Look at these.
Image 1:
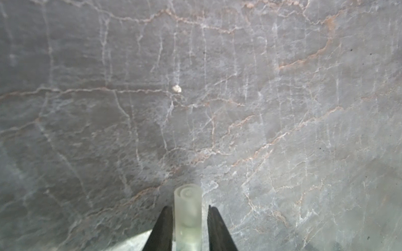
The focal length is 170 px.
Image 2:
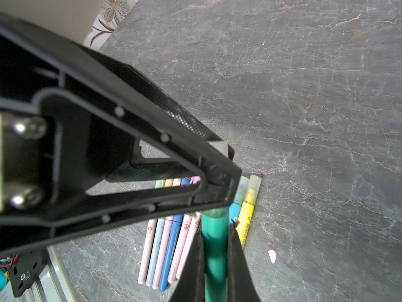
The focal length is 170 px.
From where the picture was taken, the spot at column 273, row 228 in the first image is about sixteen centimetres away.
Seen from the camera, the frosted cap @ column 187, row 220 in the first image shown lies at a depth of ten centimetres.
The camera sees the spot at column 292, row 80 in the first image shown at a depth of thirteen centimetres.
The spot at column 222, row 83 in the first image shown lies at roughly ten centimetres from the camera.
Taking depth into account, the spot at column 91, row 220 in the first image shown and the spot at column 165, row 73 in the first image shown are seven centimetres apart.
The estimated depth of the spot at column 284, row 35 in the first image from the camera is twelve centimetres.
